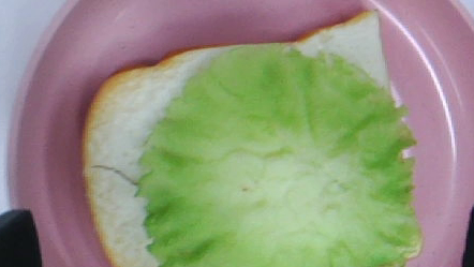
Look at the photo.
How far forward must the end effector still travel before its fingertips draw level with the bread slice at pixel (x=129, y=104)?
That'd be 9.2 centimetres.
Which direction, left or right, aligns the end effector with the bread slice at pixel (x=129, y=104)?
Going by the photo, left.
